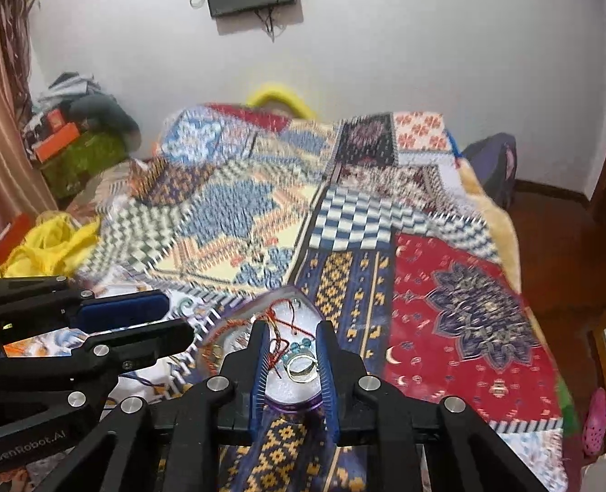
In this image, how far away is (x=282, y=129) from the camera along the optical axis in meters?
0.68

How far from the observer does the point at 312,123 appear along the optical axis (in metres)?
0.72

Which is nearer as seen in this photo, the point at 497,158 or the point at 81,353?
the point at 81,353

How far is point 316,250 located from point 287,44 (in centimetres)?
122.4

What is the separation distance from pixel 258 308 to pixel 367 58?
4.211 ft

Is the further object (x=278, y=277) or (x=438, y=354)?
(x=278, y=277)

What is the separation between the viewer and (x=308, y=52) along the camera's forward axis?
1080 millimetres

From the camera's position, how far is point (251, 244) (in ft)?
0.99

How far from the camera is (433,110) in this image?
1.16 meters

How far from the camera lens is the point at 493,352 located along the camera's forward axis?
0.544ft

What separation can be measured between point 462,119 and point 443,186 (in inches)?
39.40

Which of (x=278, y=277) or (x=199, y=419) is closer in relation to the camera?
(x=199, y=419)

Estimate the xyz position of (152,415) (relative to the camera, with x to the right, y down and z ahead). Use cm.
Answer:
(-4.2, 4.8, 6.1)

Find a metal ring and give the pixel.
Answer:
(302, 365)

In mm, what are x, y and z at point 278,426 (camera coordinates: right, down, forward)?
(-15, 119, 158)

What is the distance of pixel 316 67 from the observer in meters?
1.13

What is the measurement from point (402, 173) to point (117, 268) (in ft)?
1.72

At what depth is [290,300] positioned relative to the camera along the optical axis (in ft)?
0.69
